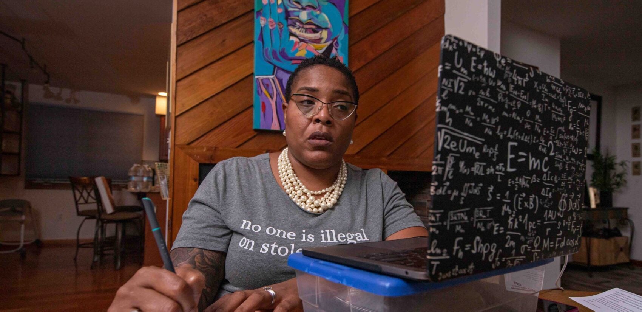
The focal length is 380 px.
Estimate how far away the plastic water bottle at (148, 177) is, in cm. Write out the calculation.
Opposite edges: (147, 164), (147, 192)
Real span ≈ 35.3 cm
Span in pixels = 192 − 164 = 28 px
Distance = focal length × real span ÷ span in pixels = 380 × 35.3 ÷ 28 = 479.1 cm
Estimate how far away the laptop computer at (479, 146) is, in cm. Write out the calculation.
Opposite edges: (302, 250), (578, 250)
Real span ≈ 31.4 cm
Span in pixels = 578 − 302 = 276 px
Distance = focal length × real span ÷ span in pixels = 380 × 31.4 ÷ 276 = 43.2 cm
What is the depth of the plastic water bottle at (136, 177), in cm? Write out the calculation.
Opposite edges: (135, 163), (135, 192)
Real span ≈ 35.5 cm
Span in pixels = 192 − 163 = 29 px
Distance = focal length × real span ÷ span in pixels = 380 × 35.5 ÷ 29 = 465.2 cm
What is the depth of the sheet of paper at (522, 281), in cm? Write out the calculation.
Opposite edges: (505, 286), (544, 277)
Real span ≈ 5.7 cm
Span in pixels = √((544 − 505)² + (286 − 277)²) = 40 px
Distance = focal length × real span ÷ span in pixels = 380 × 5.7 ÷ 40 = 54.1 cm
